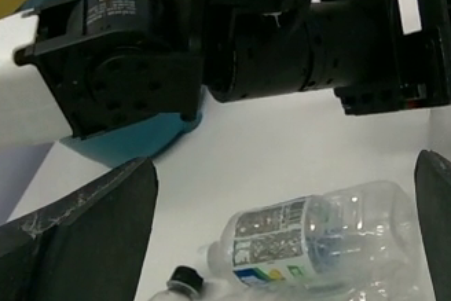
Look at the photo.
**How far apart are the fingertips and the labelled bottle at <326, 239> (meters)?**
0.271

